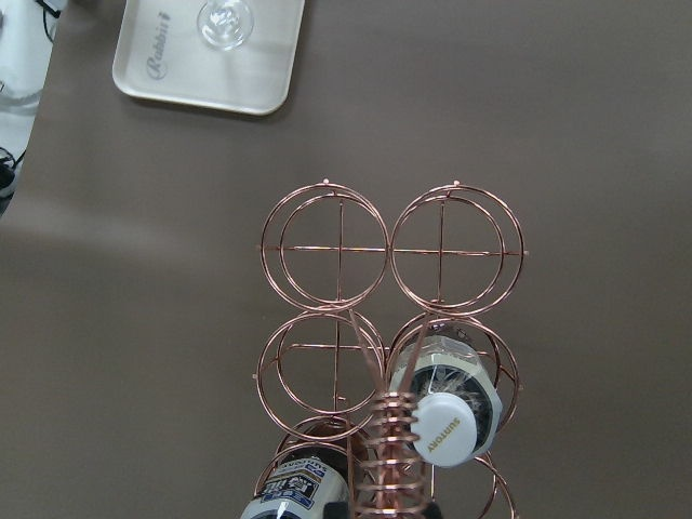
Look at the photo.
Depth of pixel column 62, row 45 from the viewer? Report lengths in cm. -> 63.3
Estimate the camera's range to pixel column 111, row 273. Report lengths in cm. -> 60.2
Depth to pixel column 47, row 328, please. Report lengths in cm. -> 60.4
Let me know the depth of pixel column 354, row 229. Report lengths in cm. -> 58.0
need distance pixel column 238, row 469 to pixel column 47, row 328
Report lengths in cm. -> 28.6
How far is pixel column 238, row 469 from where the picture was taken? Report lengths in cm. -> 57.1
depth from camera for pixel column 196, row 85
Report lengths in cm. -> 61.1
